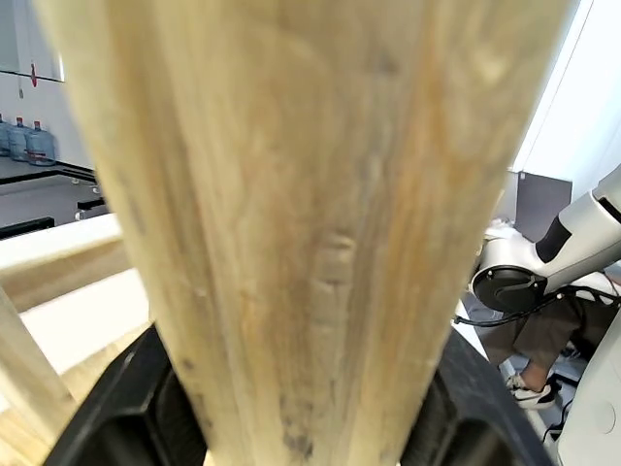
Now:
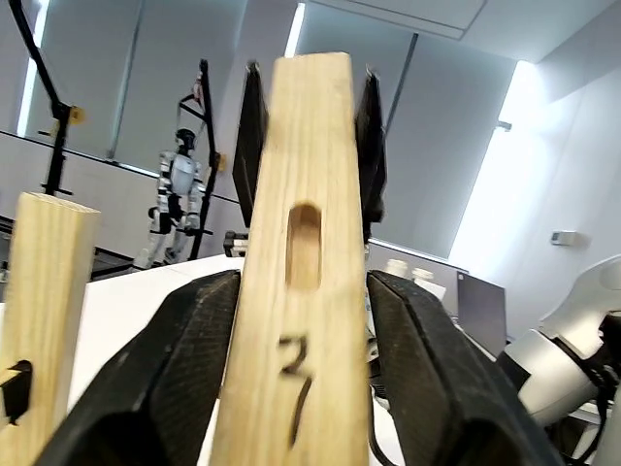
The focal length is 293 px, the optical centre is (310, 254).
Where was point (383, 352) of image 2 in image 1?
on the gripper
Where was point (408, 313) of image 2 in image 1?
on the gripper
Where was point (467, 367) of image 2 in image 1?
on the gripper
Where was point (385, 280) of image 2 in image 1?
on the gripper
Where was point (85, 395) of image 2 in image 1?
on the gripper
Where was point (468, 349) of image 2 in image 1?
on the gripper
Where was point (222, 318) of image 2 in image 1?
on the gripper
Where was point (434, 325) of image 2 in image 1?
on the gripper
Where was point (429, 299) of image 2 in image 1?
on the gripper
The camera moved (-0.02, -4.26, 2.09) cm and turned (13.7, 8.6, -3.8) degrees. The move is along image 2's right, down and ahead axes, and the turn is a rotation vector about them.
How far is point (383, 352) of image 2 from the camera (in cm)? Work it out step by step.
In image 1: it moves with the camera, so can't triangulate
Depth ≈ 9.6 cm
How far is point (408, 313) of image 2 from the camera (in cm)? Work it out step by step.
In image 1: it moves with the camera, so can't triangulate
Depth ≈ 8.0 cm
